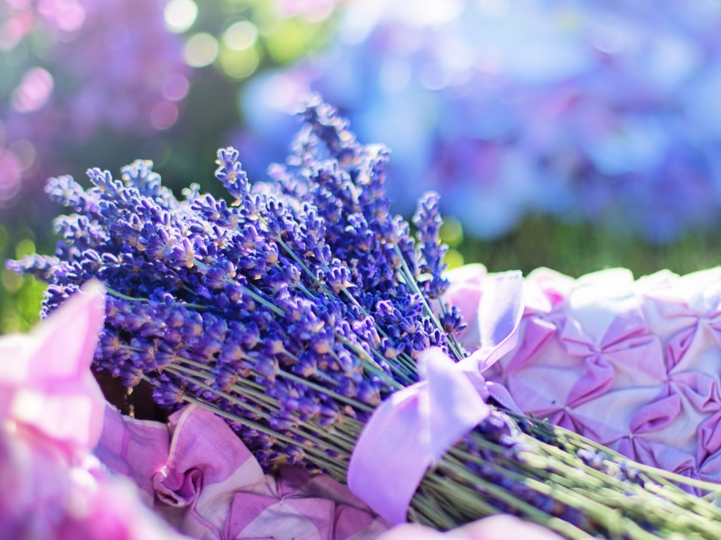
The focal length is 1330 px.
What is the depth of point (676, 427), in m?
0.599
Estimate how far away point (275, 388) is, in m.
0.506
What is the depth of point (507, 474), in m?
0.499
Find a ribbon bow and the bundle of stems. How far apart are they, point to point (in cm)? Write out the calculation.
Ribbon bow: at (436, 406), depth ≈ 49.0 cm
Bundle of stems: at (337, 340), depth ≈ 52.3 cm
Difference across the image ≈ 4.6 cm
Depth difference = 52.3 − 49.0 = 3.3 cm
Total distance = √(difference across the image² + depth difference²) = √(4.6² + 3.3²) = 5.7 cm
